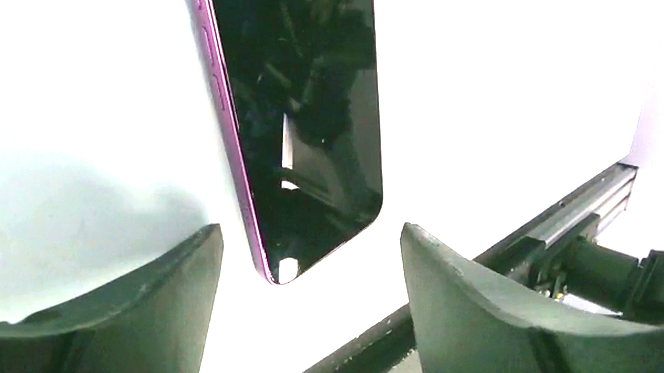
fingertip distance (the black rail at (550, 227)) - 15.6 in.
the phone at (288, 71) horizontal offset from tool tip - Left by 0.3 in.
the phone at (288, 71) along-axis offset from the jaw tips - 1.6 in.
